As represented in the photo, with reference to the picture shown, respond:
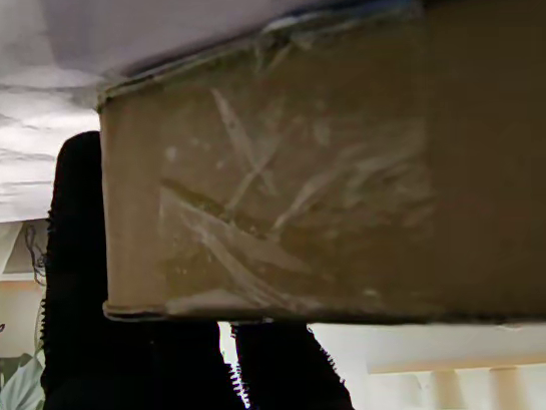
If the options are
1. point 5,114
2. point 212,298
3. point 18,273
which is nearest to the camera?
point 212,298

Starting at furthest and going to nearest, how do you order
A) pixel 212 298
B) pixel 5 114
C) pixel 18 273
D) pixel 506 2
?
pixel 18 273, pixel 5 114, pixel 212 298, pixel 506 2

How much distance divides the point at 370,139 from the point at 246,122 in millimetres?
18

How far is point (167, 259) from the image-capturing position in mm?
86

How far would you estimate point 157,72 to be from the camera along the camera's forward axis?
0.285ft

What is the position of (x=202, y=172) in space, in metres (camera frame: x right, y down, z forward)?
(-0.011, -0.005, 0.081)

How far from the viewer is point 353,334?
0.610 metres

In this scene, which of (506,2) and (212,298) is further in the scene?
(212,298)

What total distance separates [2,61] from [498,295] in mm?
81

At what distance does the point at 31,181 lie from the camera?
0.255 metres

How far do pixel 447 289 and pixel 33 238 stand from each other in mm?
641

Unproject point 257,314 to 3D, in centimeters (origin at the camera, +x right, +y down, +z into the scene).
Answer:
(-0.2, 1.5, 8.0)

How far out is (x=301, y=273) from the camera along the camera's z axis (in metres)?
0.076

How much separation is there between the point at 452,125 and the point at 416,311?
23 mm

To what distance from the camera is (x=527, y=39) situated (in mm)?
62

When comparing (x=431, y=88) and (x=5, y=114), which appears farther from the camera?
(x=5, y=114)

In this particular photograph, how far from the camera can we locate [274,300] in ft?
0.255

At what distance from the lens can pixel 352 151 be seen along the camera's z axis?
0.070 metres

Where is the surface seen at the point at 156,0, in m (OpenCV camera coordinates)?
(-0.016, -0.027, 0.071)

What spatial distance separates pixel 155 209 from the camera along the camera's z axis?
0.086 metres

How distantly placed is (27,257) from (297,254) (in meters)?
0.633

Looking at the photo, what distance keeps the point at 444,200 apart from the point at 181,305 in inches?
1.69
